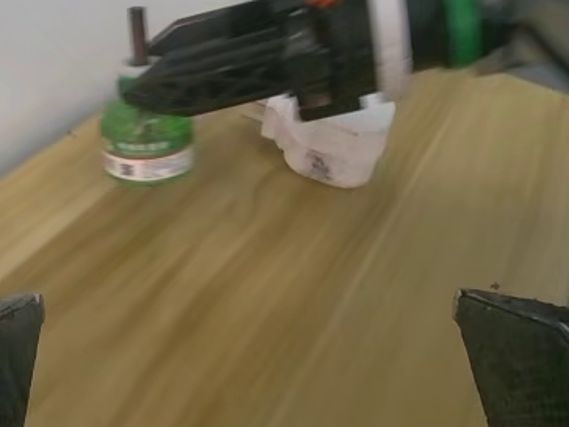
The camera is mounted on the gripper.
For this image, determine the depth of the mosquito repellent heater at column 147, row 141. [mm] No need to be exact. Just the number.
277

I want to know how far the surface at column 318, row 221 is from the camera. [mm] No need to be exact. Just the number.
334

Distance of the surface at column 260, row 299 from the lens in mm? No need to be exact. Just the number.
282

